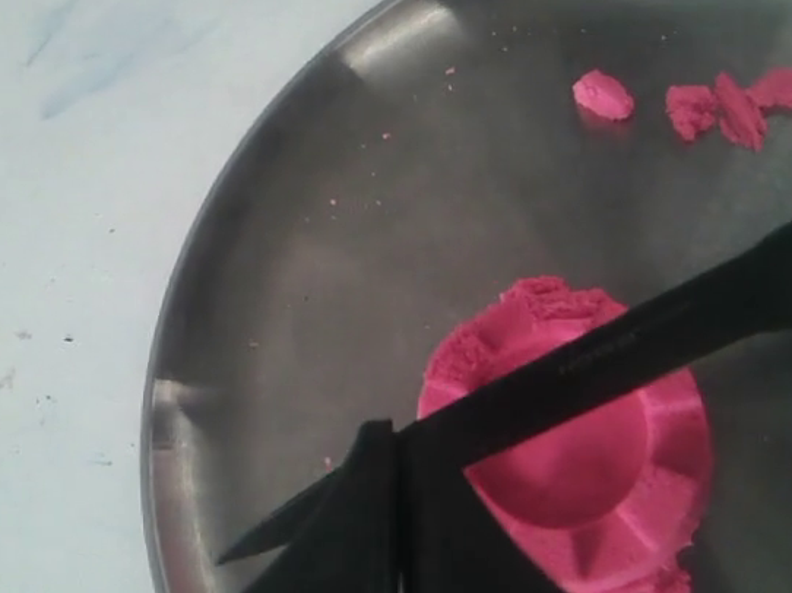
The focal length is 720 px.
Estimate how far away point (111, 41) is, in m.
0.278
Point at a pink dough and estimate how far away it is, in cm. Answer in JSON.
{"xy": [602, 95], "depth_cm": 19.5}
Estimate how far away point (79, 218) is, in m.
0.256
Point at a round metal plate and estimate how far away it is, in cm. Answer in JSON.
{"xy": [401, 184], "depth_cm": 21.2}
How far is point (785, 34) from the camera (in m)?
0.185
